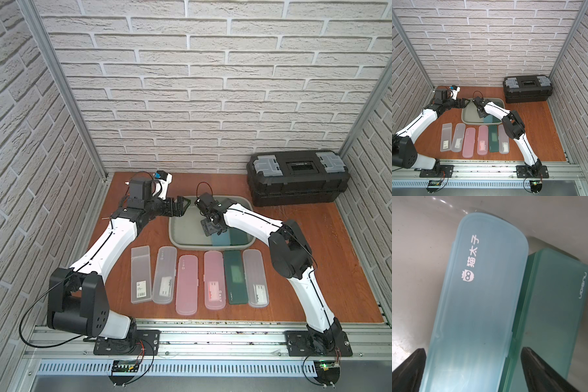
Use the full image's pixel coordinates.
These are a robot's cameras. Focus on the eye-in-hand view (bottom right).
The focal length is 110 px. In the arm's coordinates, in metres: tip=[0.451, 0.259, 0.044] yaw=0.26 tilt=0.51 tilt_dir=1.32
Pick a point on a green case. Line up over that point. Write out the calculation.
Green case: at (551, 306)
Going straight down, the gripper lands at: (476, 355)
Offset right in the image ~ 0.075 m
Offset up in the image ~ 0.039 m
Image right, in the arm's axes = (cos(yaw), sin(yaw)) = (cos(0.26), sin(0.26)) = (0.966, 0.257)
Image up, in the arm's axes = (-sin(yaw), cos(yaw)) = (-0.257, 0.966)
Move = offset right * image right + offset up * image up = 0.075 * (0.966, 0.257) + 0.039 * (-0.257, 0.966) = (0.062, 0.057) m
Goal = tip + move = (0.451, 0.259) + (0.062, 0.057) = (0.513, 0.316) m
Distance to move = sqrt(0.062**2 + 0.057**2) = 0.084 m
Already lined up (within 0.02 m)? 0.084 >= 0.02, so no
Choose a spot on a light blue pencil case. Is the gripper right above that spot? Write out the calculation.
Light blue pencil case: at (484, 297)
Going straight down, the gripper lands at: (476, 355)
Offset right in the image ~ 0.007 m
Offset up in the image ~ 0.047 m
Image right, in the arm's axes = (cos(yaw), sin(yaw)) = (cos(0.26), sin(0.26)) = (0.966, 0.257)
Image up, in the arm's axes = (-sin(yaw), cos(yaw)) = (-0.257, 0.966)
Move = offset right * image right + offset up * image up = 0.007 * (0.966, 0.257) + 0.047 * (-0.257, 0.966) = (-0.005, 0.047) m
Goal = tip + move = (0.451, 0.259) + (-0.005, 0.047) = (0.446, 0.306) m
Distance to move = sqrt((-0.005)**2 + 0.047**2) = 0.047 m
Lined up (within 0.02 m)? 0.047 >= 0.02, so no
